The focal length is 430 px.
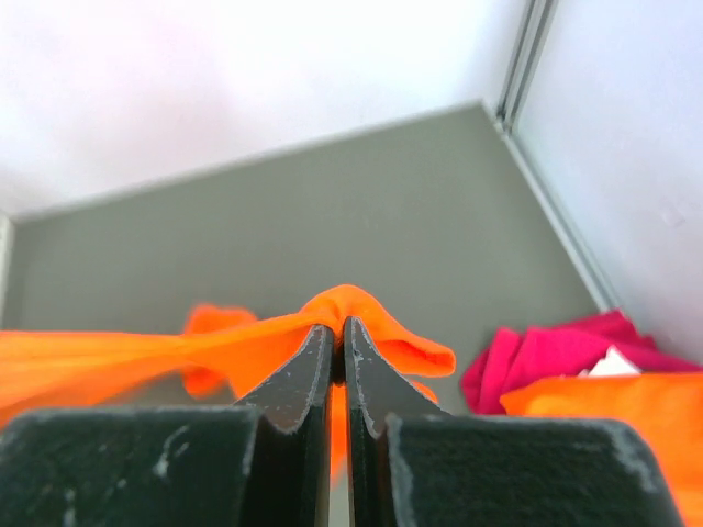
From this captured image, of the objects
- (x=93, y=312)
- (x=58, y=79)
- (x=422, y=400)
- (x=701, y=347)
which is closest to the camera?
(x=422, y=400)

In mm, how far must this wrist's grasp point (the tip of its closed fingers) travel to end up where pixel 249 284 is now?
485

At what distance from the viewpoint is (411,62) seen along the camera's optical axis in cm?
63.3

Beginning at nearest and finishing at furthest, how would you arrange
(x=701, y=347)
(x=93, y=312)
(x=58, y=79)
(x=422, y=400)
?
(x=422, y=400) → (x=701, y=347) → (x=58, y=79) → (x=93, y=312)

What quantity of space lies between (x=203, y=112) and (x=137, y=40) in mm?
128

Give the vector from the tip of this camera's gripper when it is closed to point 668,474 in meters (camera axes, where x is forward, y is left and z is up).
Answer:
(0.209, -0.270, -0.155)

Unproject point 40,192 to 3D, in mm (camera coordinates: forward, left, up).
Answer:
(670, 490, 117)

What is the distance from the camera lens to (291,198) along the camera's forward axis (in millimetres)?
676

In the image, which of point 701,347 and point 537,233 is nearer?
point 701,347

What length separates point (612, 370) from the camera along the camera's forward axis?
44.2 centimetres

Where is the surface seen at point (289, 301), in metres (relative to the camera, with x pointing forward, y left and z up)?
(0.596, 0.086, -0.047)

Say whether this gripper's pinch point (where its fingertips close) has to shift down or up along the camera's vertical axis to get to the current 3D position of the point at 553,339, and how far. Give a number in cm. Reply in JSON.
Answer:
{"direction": "down", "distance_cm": 6.1}

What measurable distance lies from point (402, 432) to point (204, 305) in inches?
24.00

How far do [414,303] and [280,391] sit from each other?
50.6 centimetres

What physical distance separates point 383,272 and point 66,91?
473mm

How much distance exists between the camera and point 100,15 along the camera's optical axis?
18.77 inches

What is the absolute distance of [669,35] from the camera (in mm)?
420

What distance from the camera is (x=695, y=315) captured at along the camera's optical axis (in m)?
0.477

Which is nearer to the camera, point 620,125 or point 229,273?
point 620,125

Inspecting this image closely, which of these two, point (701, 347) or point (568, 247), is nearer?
point (701, 347)

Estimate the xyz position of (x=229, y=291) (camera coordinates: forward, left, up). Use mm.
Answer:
(610, 173, -35)

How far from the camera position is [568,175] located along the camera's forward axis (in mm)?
644

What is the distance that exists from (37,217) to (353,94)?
55.4 cm

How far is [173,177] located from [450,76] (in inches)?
18.84

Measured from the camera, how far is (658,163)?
0.474 meters

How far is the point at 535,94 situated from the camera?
0.674 metres

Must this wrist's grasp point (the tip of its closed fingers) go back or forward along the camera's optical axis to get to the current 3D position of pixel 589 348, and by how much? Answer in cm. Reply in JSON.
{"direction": "forward", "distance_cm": 32.4}
